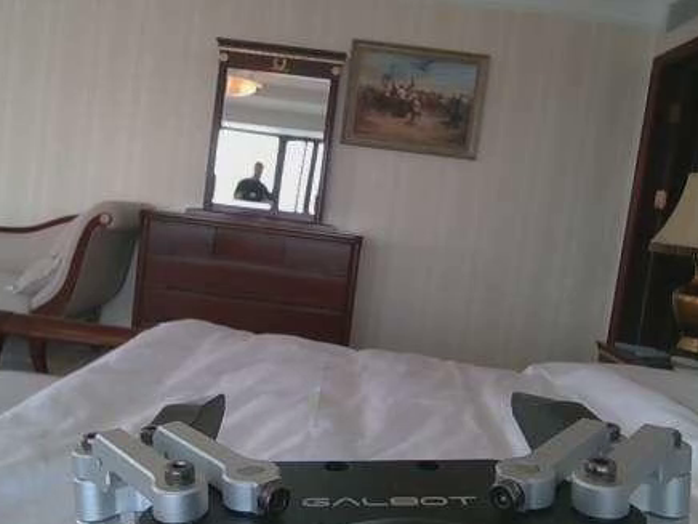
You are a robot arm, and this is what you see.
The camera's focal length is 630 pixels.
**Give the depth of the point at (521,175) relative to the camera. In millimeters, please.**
3658 millimeters

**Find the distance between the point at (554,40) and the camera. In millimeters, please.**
3597 millimeters

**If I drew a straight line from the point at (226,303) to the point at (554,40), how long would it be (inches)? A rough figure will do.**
92 inches

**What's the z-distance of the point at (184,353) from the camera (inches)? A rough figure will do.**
57 inches

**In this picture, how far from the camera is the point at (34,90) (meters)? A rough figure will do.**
3.55 meters

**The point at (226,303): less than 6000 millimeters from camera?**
yes

